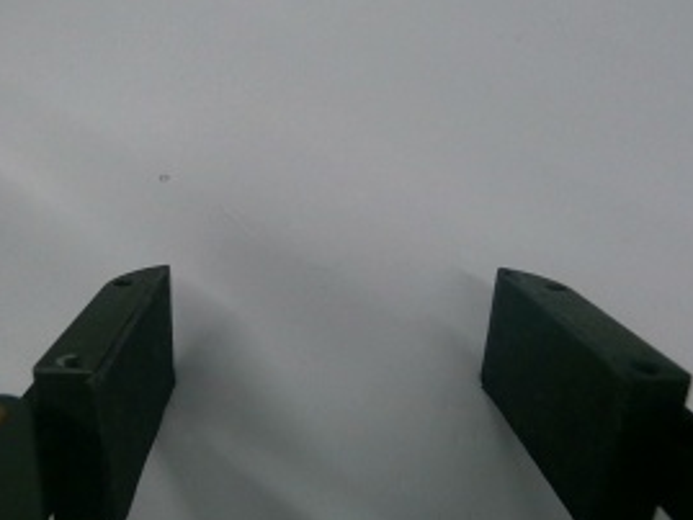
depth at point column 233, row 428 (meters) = 0.098
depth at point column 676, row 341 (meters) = 0.117
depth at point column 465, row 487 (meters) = 0.097
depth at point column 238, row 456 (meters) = 0.095
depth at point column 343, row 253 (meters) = 0.119
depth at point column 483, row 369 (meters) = 0.108
